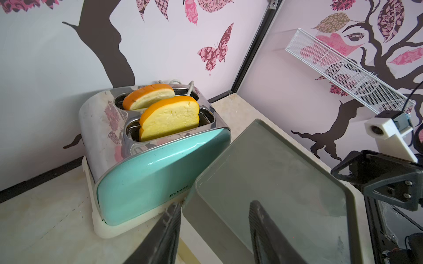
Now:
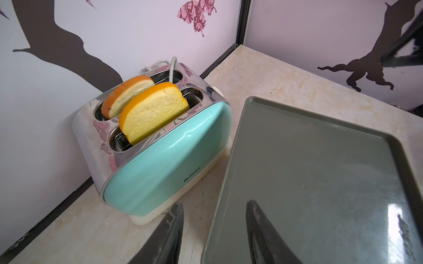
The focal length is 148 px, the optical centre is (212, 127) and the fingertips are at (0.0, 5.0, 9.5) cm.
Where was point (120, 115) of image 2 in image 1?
[145, 109]
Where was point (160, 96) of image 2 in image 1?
[185, 106]
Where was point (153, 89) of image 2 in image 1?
[181, 98]
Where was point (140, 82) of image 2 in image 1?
[166, 89]
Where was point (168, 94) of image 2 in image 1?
[190, 107]
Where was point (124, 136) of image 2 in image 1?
[135, 131]
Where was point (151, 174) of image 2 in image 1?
[156, 173]
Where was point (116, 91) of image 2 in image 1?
[145, 88]
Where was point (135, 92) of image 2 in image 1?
[159, 96]
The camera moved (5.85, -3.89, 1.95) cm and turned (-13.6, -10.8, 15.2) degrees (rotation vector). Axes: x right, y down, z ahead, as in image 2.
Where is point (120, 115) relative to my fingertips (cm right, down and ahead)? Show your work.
Match in image 1: (145, 109)
Lens distortion: small
Corrected for the turn = (145, 109) rotated by (13.6, 10.8, -15.2) degrees = (167, 89)
Parallax in x = 167 - 120 = 47 px
Pixels from centre = 167 - 212 = -45 px
Depth = (focal length × move right - pixels from centre × move ahead) / parallax = (148 × 5.85 - (-45) × 1.95) / 47 = (865.8 - (-87.75)) / 47 = 953.55 / 47 = 20.3 cm
Right of the camera ≈ -12.7 cm
Down from the camera ≈ -1.5 cm
From the fingertips = (right, down, depth) - fingertips = (-12.7, -1.5, 20.3) - (0.0, 5.0, 9.5) = (-12.7, -6.5, 10.8) cm
Between the fingers? no
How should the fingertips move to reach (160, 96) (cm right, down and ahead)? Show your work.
Match in image 1: (185, 106)
Lens distortion: small
Corrected for the turn = (185, 106) rotated by (13.6, 10.8, -15.2) degrees = (203, 74)
Parallax in x = 203 - 160 = 43 px
Pixels from centre = 203 - 212 = -9 px
Depth = (focal length × move right - pixels from centre × move ahead) / parallax = (148 × 5.85 - (-9) × 1.95) / 43 = (865.8 - (-17.55)) / 43 = 883.35 / 43 = 20.5 cm
Right of the camera ≈ -7.3 cm
Down from the camera ≈ -4.1 cm
From the fingertips = (right, down, depth) - fingertips = (-7.3, -4.1, 20.5) - (0.0, 5.0, 9.5) = (-7.3, -9.1, 11.0) cm
Between the fingers? no
